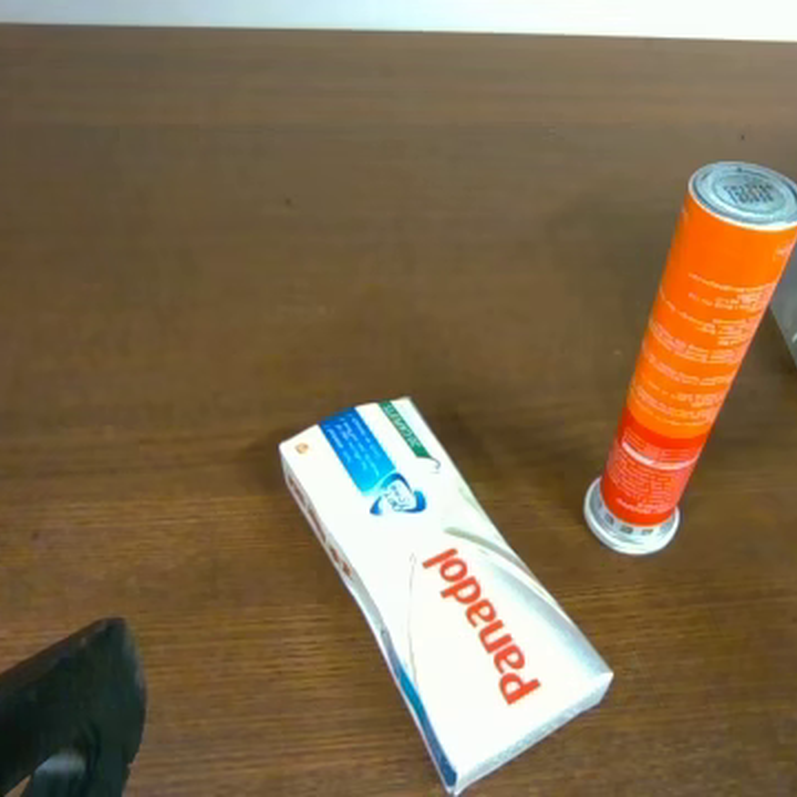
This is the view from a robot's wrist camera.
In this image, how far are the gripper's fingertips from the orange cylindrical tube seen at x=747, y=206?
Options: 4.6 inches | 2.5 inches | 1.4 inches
4.6 inches

